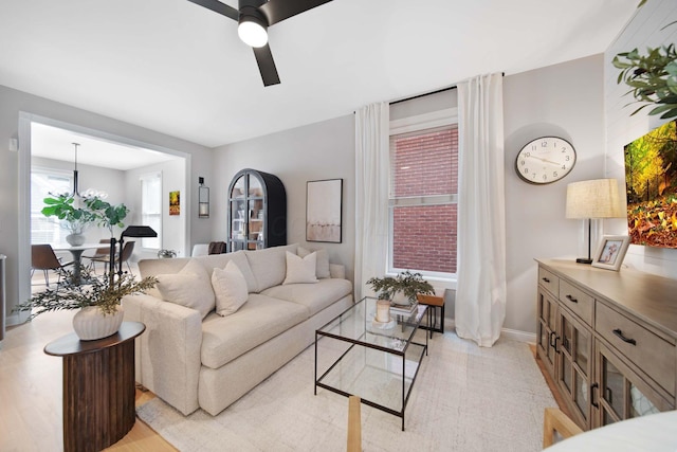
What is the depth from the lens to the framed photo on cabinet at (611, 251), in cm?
177.1
